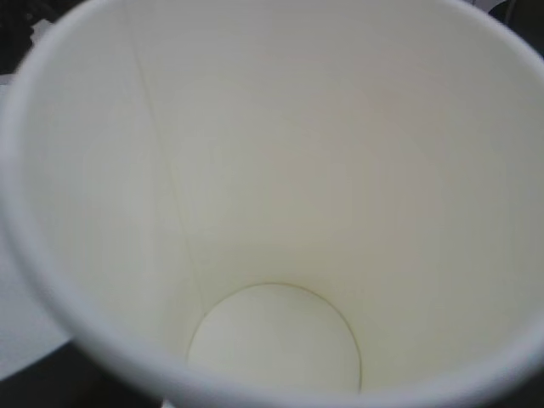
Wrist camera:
(1) Please give distance of the surface at x=2, y=333 from the surface at x=36, y=331. In metres, please. Reply in plain English.
Solution: Roughly 0.024 m in a straight line.
(2) What is the distance between the camera and the surface at x=2, y=333? In metres, please. Reply in plain English.
Solution: I'd estimate 0.291 m.
(3) How far is the surface at x=26, y=333 from me, looking through this camera? In metres, please. Reply in plain English.
Solution: Close to 0.291 m.
(4) What distance is the surface at x=36, y=331 from the camera at? In metres, please. Reply in plain English.
Solution: Roughly 0.291 m.
